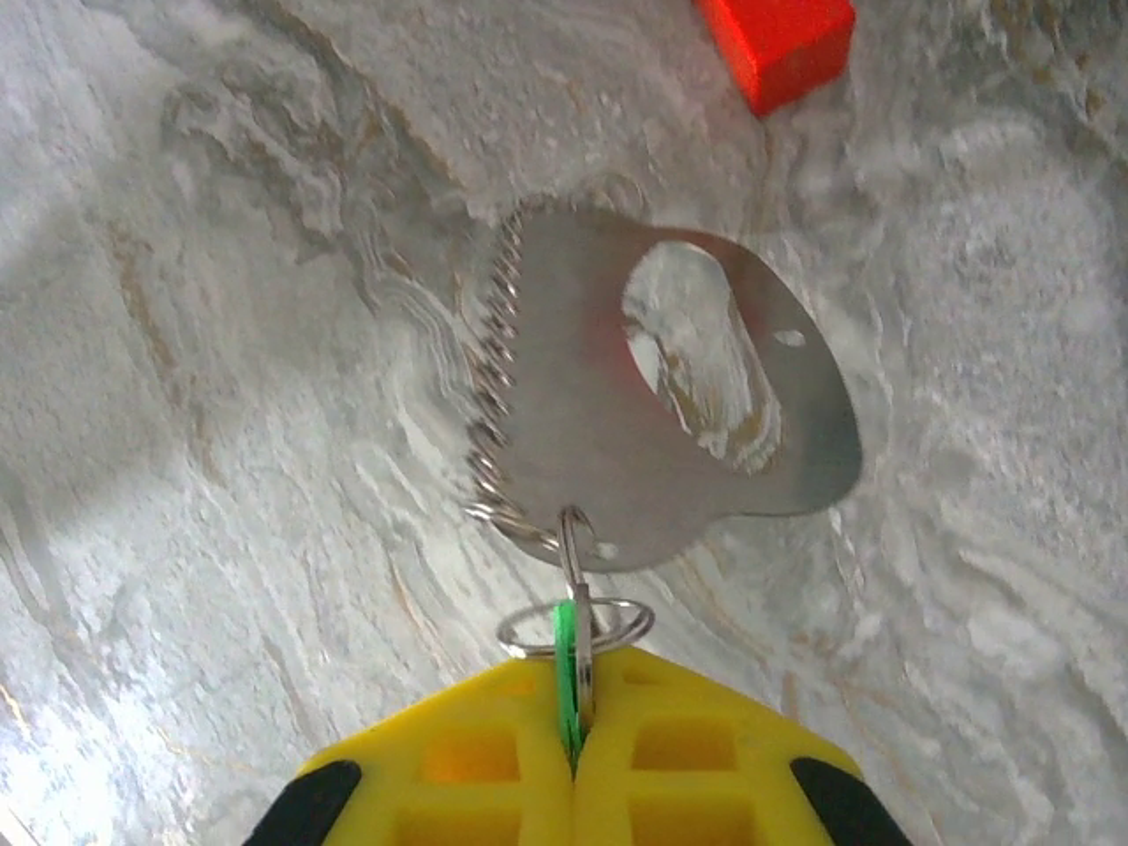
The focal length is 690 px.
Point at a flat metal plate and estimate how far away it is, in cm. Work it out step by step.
Pixel: (749, 432)
Edges: (513, 381), (856, 418)
Size in pixels = √((856 − 513)² + (418 − 381)²) = 345 px
Actual size ≈ 10.7 cm
Depth = focal length × actual size / size in pixels = 690 × 10.7 / 345 = 21.4 cm
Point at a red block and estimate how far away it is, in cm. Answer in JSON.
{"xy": [779, 43], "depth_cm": 18.8}
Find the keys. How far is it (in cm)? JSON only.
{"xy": [564, 654], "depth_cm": 7.9}
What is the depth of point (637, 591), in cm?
21.7
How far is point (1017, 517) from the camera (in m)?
0.190
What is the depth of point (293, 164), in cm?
26.2
